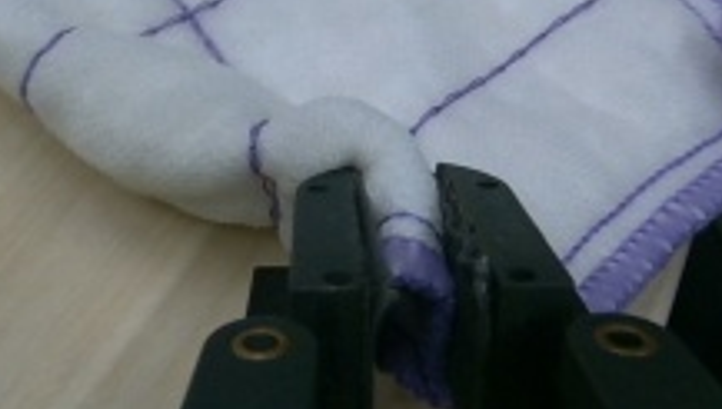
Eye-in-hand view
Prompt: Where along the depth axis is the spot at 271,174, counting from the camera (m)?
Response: 0.098

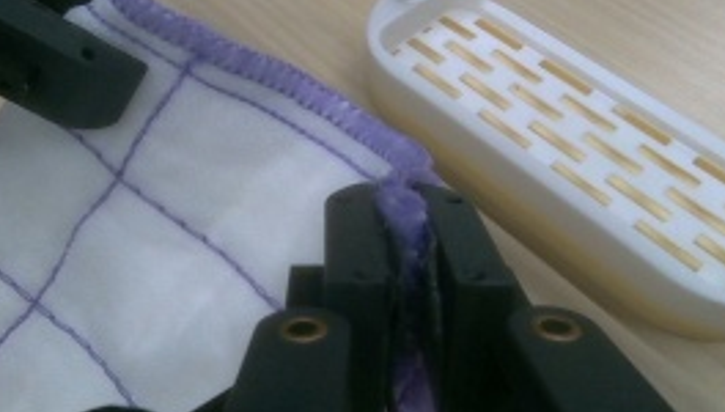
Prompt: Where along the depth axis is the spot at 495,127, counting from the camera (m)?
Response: 0.209

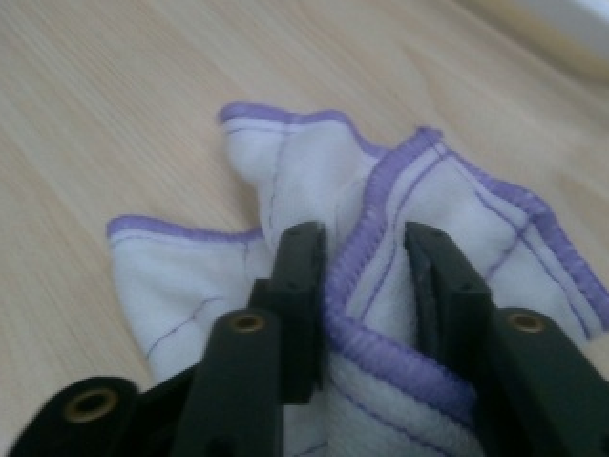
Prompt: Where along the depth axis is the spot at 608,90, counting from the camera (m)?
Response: 0.176

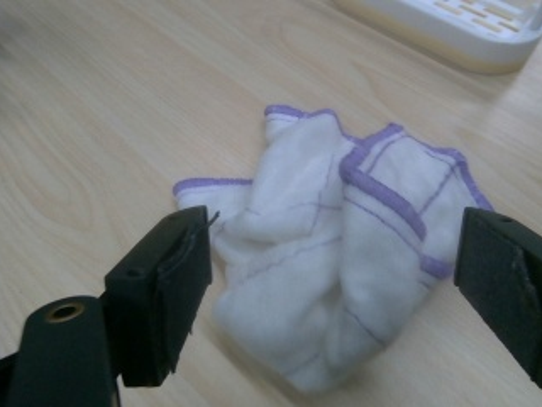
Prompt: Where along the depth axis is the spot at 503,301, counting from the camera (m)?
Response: 0.077

